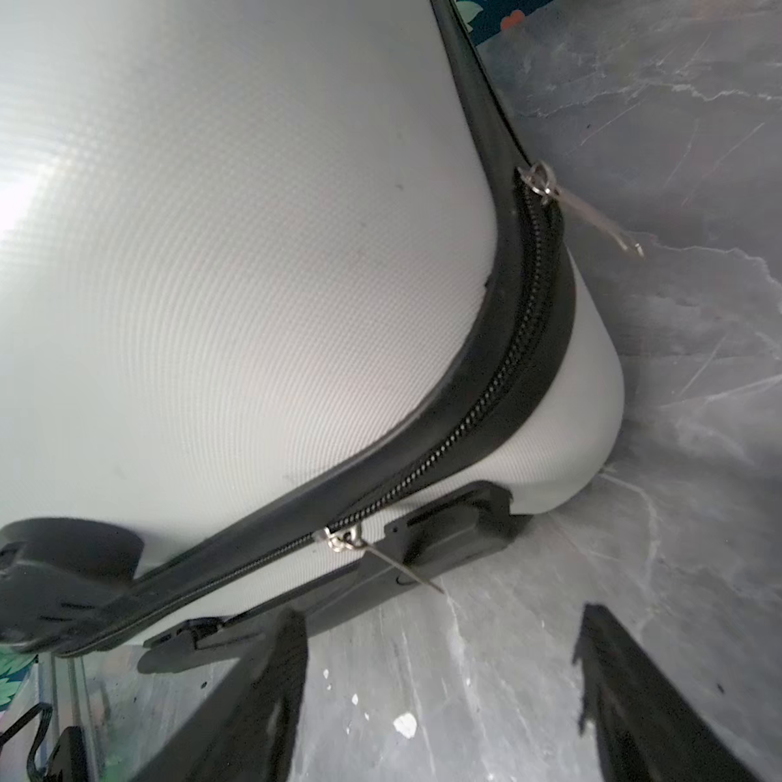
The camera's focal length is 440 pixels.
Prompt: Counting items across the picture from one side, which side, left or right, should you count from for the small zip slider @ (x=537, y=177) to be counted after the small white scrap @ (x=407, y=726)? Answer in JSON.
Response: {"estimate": "left"}

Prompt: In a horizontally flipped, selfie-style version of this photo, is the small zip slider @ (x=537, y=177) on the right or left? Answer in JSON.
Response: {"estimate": "left"}

